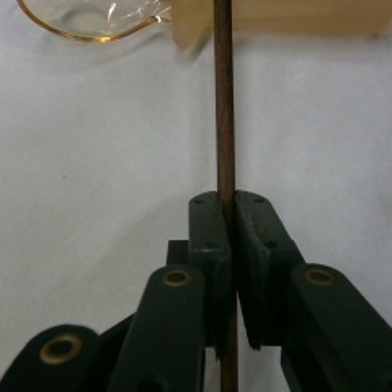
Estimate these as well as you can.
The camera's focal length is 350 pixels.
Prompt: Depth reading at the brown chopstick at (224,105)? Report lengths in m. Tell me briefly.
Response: I'd say 0.095 m.

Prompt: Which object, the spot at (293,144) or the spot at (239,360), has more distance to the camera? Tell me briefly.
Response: The spot at (293,144) is farther.

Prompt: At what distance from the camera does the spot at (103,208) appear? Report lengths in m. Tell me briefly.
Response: It's 0.114 m away.

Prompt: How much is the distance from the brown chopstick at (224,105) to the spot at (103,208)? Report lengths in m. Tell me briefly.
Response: Best guess: 0.050 m.

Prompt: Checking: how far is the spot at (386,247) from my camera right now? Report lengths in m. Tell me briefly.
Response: Around 0.115 m.

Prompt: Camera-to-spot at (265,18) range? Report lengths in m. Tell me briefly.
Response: Somewhere near 0.123 m.

